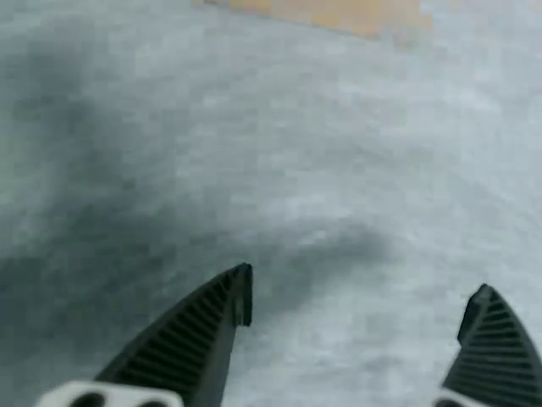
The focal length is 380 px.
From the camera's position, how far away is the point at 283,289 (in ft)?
0.46

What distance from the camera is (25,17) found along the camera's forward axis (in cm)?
15.4

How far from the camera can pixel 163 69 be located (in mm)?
154

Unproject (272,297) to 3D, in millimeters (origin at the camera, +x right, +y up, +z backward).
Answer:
(-3, -34, -138)

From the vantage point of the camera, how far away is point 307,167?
15.0 cm

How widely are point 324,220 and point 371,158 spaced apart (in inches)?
1.25

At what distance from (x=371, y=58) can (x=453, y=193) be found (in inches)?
2.61

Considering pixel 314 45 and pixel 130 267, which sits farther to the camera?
pixel 314 45

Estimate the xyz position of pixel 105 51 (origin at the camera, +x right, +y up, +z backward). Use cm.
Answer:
(-7.0, 6.1, -15.3)

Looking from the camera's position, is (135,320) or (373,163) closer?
(135,320)

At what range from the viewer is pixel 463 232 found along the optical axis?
5.91 inches

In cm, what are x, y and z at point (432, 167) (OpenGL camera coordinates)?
(6.1, 1.5, -15.5)

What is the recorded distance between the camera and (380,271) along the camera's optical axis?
0.472 feet

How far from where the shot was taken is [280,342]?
5.33 inches

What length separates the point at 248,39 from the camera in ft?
0.53

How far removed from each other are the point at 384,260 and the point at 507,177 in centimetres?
6.4

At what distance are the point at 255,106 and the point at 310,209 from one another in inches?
1.86

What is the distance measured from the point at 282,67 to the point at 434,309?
0.11m

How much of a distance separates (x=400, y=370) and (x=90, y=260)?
0.12 m

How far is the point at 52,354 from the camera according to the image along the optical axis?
128mm
